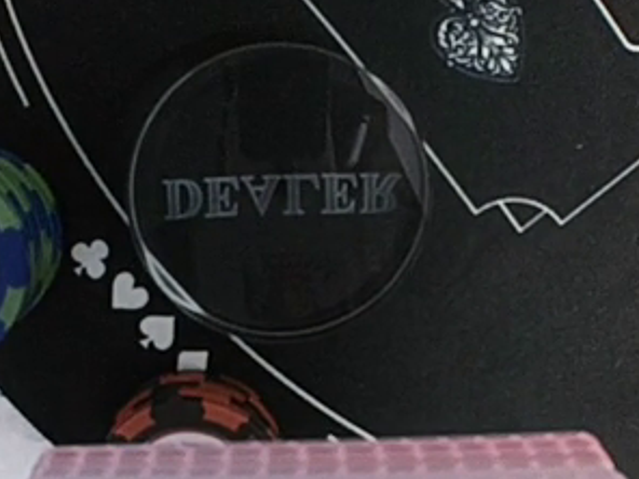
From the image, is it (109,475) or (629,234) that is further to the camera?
(629,234)

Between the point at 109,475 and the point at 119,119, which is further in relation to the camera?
the point at 119,119

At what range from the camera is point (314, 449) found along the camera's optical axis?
0.234 feet

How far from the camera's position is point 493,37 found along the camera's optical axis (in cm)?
14.6

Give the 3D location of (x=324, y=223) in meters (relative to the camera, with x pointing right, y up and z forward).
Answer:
(0.001, 0.003, 0.145)

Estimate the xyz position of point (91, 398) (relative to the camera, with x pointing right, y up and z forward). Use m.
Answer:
(-0.052, -0.035, 0.158)

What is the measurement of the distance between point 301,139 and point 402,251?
3.1 centimetres

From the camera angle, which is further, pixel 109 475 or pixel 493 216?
pixel 493 216

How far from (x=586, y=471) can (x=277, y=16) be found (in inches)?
4.26

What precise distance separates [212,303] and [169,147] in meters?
0.033

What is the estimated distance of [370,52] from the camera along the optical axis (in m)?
0.145

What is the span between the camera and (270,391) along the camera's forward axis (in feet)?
0.523

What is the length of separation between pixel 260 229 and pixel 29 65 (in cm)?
6.0

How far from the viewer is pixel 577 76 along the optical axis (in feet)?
0.485

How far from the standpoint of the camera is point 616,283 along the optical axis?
0.519 feet

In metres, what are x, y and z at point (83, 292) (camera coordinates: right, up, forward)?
(-0.051, -0.011, 0.152)

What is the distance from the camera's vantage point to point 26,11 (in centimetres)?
13.9

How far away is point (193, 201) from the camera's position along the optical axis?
0.143 m

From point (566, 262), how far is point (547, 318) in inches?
0.53

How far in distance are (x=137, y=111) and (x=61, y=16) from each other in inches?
1.03

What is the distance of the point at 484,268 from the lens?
0.512ft
